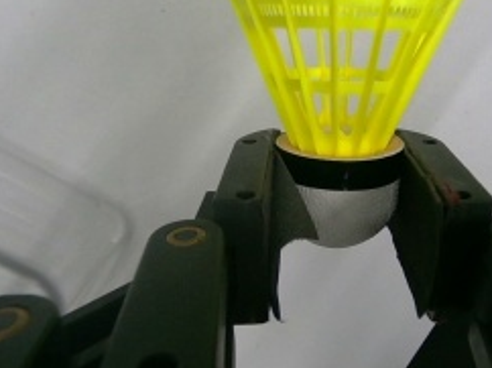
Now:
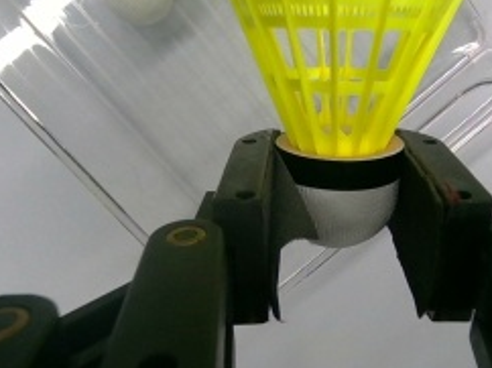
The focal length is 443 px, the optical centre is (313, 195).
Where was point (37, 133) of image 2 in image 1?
out of view
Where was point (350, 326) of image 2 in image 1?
out of view
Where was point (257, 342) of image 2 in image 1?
out of view
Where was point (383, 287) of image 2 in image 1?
out of view
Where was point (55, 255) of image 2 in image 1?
out of view
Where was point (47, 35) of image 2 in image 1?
out of view
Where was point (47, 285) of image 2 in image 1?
out of view
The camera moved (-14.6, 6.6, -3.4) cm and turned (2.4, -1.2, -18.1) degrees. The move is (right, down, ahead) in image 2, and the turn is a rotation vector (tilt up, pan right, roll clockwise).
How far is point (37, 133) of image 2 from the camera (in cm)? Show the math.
In image 1: out of view, so can't triangulate
Depth ≈ 18.7 cm
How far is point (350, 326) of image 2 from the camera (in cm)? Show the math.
In image 1: out of view, so can't triangulate
Depth ≈ 22.4 cm
